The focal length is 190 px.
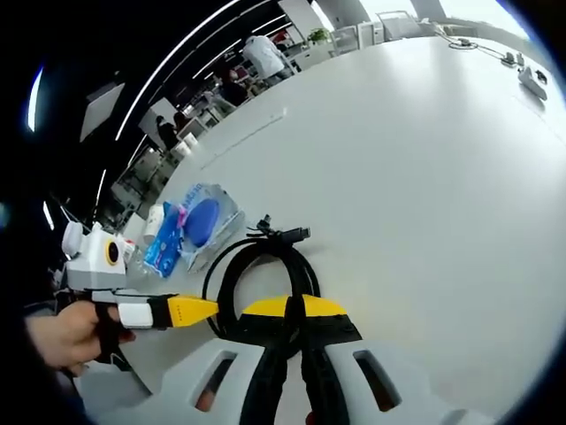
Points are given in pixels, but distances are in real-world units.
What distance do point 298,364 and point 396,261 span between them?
0.099 m

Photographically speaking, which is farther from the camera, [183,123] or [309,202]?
[183,123]

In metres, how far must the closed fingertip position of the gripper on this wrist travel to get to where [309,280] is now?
0.008

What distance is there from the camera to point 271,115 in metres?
0.440

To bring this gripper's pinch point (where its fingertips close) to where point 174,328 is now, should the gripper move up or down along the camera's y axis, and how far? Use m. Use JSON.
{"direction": "down", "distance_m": 0.101}

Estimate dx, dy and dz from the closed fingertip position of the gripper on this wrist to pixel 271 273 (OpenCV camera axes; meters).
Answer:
(-0.030, -0.004, 0.031)

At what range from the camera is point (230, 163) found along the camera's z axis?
1.237ft

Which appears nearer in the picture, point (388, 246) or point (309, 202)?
point (388, 246)

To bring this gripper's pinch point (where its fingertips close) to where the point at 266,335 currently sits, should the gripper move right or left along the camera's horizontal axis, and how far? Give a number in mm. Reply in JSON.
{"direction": "left", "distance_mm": 22}

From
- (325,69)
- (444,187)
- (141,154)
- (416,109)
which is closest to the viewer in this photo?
(444,187)

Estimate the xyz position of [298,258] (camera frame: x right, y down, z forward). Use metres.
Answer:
(0.005, 0.034, 0.142)

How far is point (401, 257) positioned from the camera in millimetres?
109

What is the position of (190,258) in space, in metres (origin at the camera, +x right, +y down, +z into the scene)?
(-0.137, 0.059, 0.219)

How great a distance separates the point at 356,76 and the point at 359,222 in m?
0.411

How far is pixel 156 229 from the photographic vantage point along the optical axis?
0.329 meters

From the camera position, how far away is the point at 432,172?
12.7 centimetres

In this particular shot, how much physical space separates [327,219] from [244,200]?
0.136m

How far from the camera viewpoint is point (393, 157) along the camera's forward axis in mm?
159

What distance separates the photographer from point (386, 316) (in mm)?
92

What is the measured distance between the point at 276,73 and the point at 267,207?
8.144 feet

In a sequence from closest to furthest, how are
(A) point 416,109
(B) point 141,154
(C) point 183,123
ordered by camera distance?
(A) point 416,109
(C) point 183,123
(B) point 141,154

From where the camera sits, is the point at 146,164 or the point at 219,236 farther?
the point at 146,164

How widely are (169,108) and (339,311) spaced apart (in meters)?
6.122

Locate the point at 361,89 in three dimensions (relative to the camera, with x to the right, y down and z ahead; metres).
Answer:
(0.133, -0.242, 0.285)

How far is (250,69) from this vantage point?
2188 mm

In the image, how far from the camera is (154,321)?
0.106 metres

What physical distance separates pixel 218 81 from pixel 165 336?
330.5 centimetres
